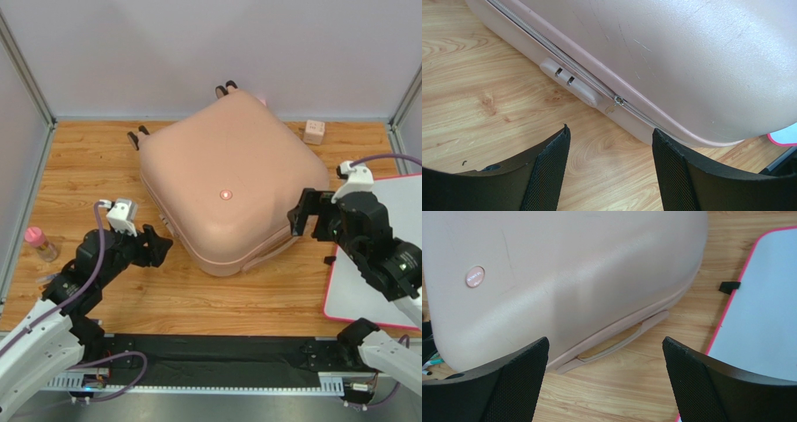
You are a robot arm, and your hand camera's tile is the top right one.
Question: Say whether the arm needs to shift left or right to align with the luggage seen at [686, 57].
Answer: right

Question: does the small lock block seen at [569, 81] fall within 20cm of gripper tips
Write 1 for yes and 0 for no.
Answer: 1

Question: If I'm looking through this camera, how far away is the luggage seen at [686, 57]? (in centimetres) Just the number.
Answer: 13.6

